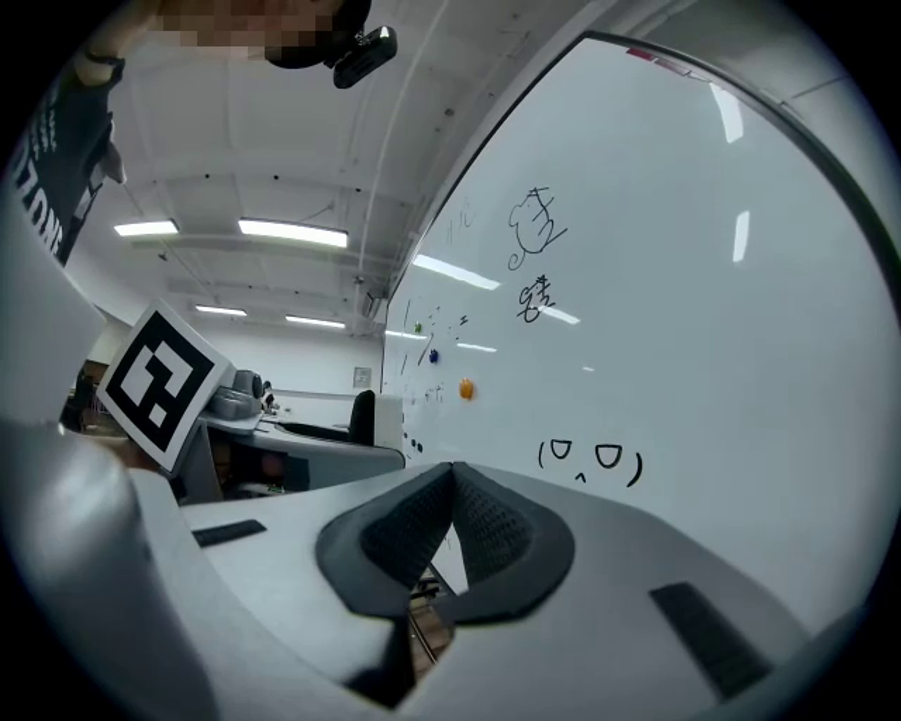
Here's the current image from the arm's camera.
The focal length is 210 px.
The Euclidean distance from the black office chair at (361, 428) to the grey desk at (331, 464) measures 1.8 inches.
